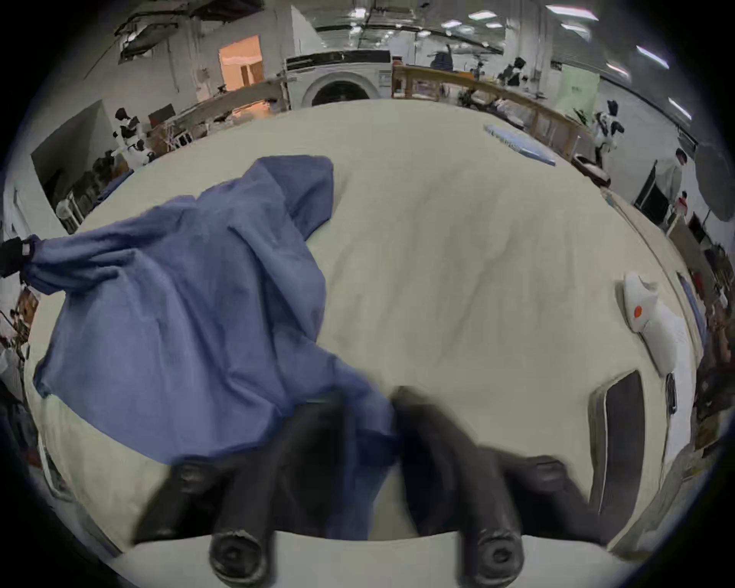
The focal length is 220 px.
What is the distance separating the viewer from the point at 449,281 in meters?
0.143

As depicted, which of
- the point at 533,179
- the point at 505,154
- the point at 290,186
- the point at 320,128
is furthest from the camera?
the point at 320,128

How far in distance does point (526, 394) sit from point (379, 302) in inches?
4.35

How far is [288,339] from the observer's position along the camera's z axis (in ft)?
0.306

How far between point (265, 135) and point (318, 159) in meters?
0.390

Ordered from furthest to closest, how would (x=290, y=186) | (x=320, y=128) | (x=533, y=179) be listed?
1. (x=320, y=128)
2. (x=533, y=179)
3. (x=290, y=186)

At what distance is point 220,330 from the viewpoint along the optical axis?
92mm

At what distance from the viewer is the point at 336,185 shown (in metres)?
0.211

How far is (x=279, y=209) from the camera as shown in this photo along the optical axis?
11.5 cm

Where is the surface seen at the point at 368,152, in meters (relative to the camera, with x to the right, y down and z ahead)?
(0.002, -0.197, 0.262)

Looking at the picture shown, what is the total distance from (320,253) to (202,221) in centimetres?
8.9

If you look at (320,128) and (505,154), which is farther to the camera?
(320,128)

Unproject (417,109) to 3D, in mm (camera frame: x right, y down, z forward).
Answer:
(150, -559, 492)

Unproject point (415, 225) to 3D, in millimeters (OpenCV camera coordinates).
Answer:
(40, -57, 173)

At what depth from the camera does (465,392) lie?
10.4cm

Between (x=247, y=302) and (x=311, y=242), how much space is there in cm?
8.5

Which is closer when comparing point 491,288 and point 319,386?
point 319,386

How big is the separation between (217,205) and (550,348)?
9.68 inches

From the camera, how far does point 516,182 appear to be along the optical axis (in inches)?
9.16

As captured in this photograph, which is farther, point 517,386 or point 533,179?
point 533,179

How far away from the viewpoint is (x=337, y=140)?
299 millimetres

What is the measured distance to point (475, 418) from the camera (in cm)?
9.6

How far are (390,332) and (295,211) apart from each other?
10.2 centimetres
